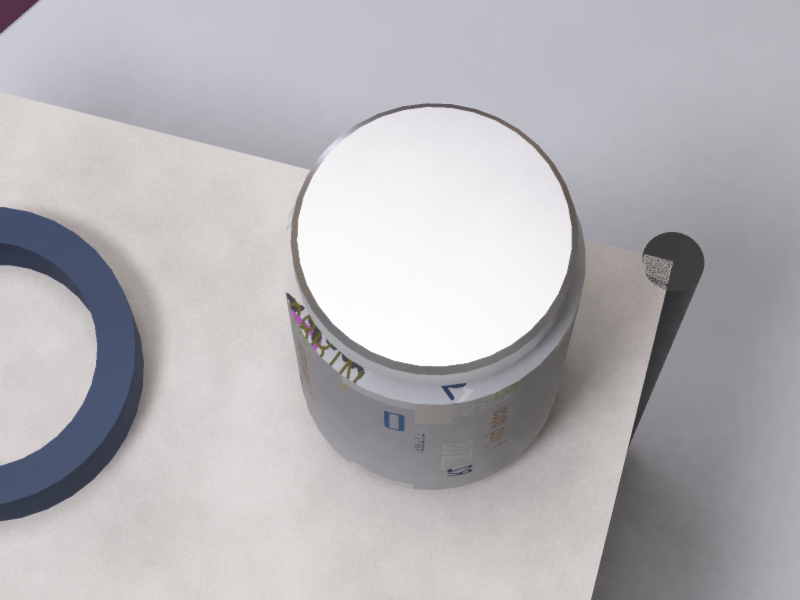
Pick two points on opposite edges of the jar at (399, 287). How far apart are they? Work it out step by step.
Physical size ≈ 8.3 cm
Opposite edges: (282, 258), (571, 331)
Size in the image = √((571 − 282)² + (331 − 258)²) = 298 px
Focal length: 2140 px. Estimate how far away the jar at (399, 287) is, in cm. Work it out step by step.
Distance from the camera = focal length × physical size / size in the image = 2140 × 8.3 / 298 = 59.6 cm
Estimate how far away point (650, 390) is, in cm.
85.2
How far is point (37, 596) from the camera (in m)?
0.69
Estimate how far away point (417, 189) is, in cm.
58.7
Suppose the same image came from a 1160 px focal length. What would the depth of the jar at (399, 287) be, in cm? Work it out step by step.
Distance from the camera = focal length × physical size / size in the image = 1160 × 8.3 / 298 = 32.3 cm
